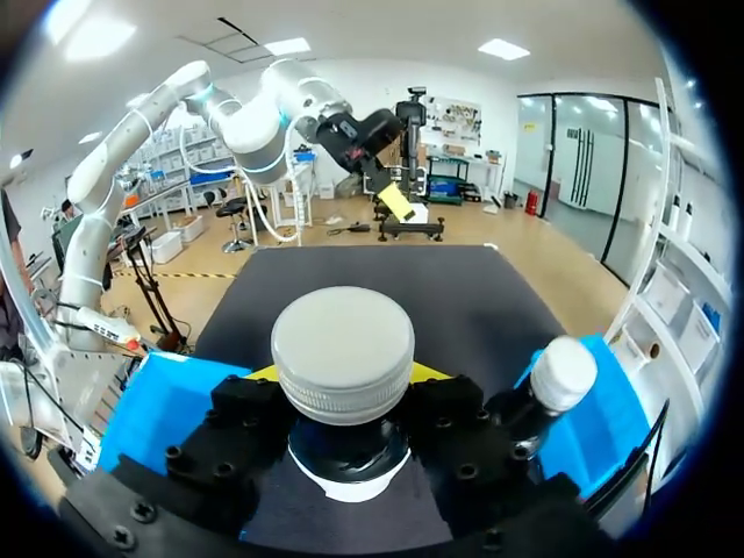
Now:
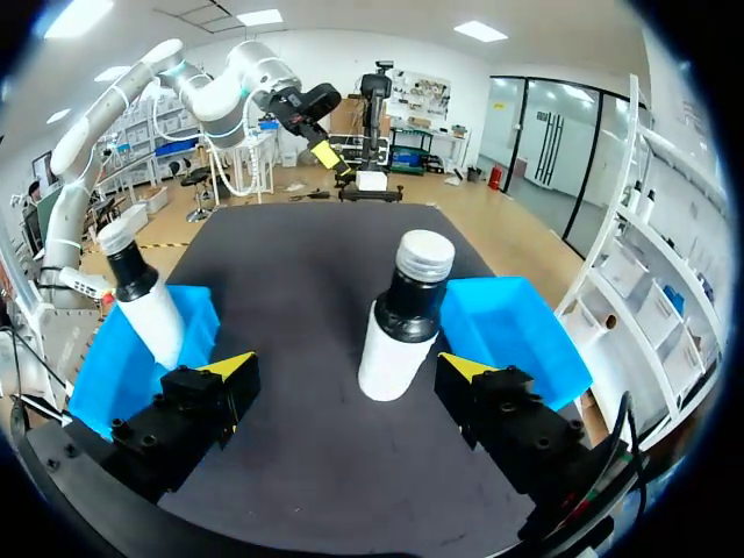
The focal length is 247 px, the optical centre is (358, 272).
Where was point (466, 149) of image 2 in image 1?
[502, 175]
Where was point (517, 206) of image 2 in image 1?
[555, 231]
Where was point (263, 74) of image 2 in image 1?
[306, 97]
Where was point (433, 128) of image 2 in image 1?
[467, 155]
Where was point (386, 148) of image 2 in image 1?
[424, 178]
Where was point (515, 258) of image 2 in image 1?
[558, 288]
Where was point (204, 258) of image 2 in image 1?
[242, 311]
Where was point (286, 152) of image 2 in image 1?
[323, 184]
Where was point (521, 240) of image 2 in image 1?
[562, 267]
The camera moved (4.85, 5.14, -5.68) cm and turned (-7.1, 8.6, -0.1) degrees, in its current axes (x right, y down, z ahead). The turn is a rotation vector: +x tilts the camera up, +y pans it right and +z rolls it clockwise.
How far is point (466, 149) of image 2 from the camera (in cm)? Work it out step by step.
Match in image 1: (502, 175)
Lens distortion: too large to triangulate
Estimated depth ≈ 408.7 cm
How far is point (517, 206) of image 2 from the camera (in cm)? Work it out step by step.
Match in image 1: (555, 231)
Lens distortion: too large to triangulate
Estimated depth ≈ 321.9 cm
